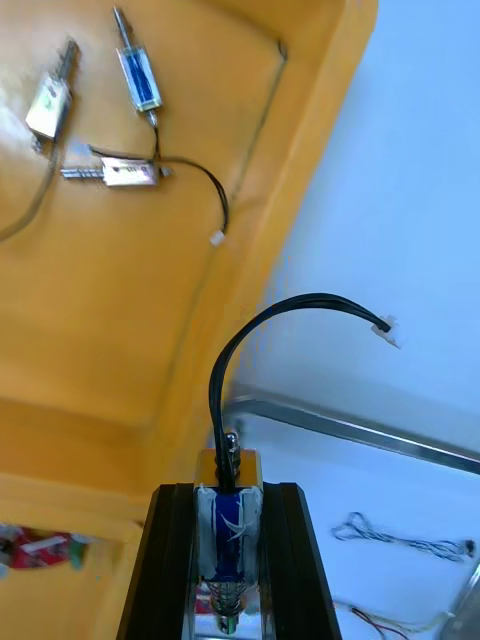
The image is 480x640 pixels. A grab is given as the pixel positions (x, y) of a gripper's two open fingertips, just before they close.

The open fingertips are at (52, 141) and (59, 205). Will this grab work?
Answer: No

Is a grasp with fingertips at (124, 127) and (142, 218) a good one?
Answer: Yes

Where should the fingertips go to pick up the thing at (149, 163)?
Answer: [[116, 142], [120, 205]]

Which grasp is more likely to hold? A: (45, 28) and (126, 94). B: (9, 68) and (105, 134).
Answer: B

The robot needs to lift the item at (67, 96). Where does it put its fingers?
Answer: [[29, 72], [93, 111]]

